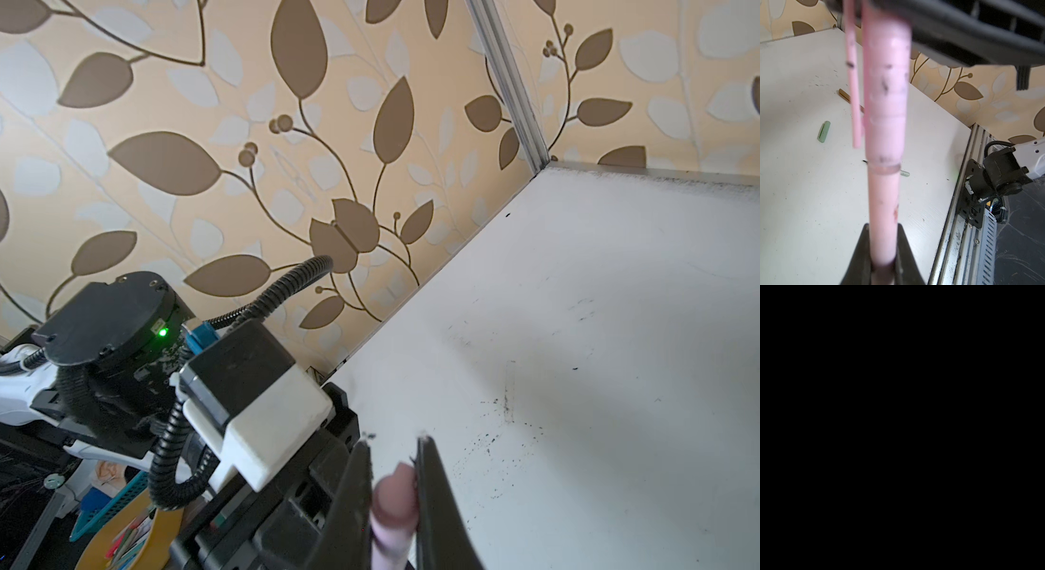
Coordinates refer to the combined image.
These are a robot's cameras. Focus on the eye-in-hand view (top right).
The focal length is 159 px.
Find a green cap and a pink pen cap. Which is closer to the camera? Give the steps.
Green cap: at (824, 132), depth ≈ 38.5 cm
Pink pen cap: at (886, 86), depth ≈ 4.4 cm
Comparison: 4.4 < 38.5
Closer: pink pen cap
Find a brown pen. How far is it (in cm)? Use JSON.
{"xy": [844, 95], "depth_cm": 47.4}
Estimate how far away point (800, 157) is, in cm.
34.1
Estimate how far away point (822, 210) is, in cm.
30.3
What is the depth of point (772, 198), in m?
0.286
